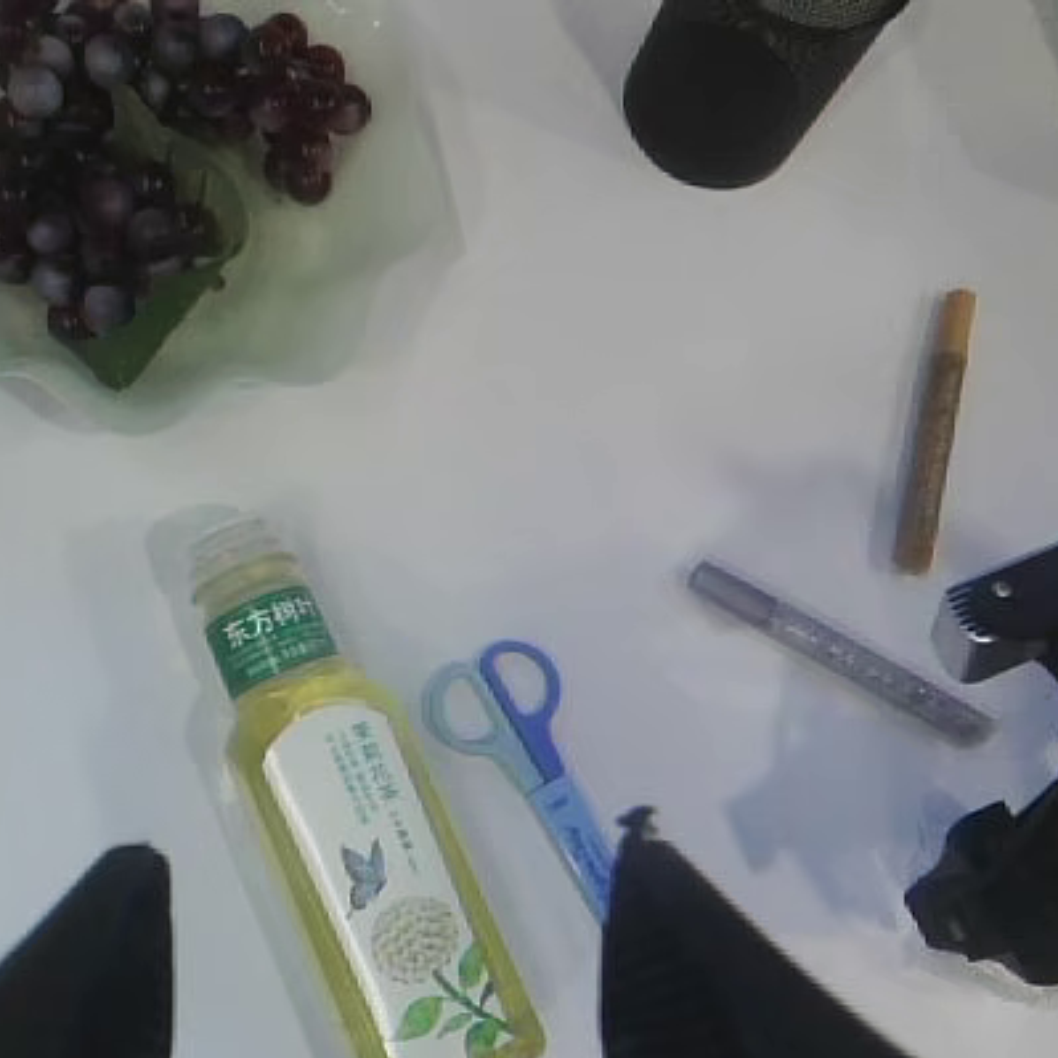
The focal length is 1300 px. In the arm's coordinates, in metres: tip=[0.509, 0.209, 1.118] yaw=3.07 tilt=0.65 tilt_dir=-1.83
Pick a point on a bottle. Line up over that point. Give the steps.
Bottle: pixel (327, 767)
Spot straight below the gripper: (237, 944)
Error right in the image: about 0.025 m
Error up in the image: about 0.055 m
Image right, in the arm's axes = (cos(yaw), sin(yaw)) = (cos(3.07), sin(3.07)) = (-0.997, 0.072)
Image up, in the arm's axes = (-sin(yaw), cos(yaw)) = (-0.072, -0.997)
Move = error right * image right + error up * image up = 0.025 * (-0.997, 0.072) + 0.055 * (-0.072, -0.997) = (-0.029, -0.053) m
Goal = tip + move = (0.509, 0.209) + (-0.029, -0.053) = (0.480, 0.156) m
Length of the move = sqrt((-0.029)^2 + (-0.053)^2) = 0.060 m
Already lined up (within 0.02 m)? 0.060 >= 0.02, so no
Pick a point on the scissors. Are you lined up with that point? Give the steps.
Scissors: pixel (515, 741)
Spot straight below the gripper: (237, 944)
Error right in the image: about 0.101 m
Error up in the image: about 0.073 m
Image right, in the arm's axes = (cos(yaw), sin(yaw)) = (cos(3.07), sin(3.07)) = (-0.997, 0.072)
Image up, in the arm's axes = (-sin(yaw), cos(yaw)) = (-0.072, -0.997)
Move = error right * image right + error up * image up = 0.101 * (-0.997, 0.072) + 0.073 * (-0.072, -0.997) = (-0.106, -0.066) m
Goal = tip + move = (0.509, 0.209) + (-0.106, -0.066) = (0.403, 0.143) m
Length of the move = sqrt((-0.106)^2 + (-0.066)^2) = 0.125 m
Lined up (within 0.02 m)? 0.125 >= 0.02, so no
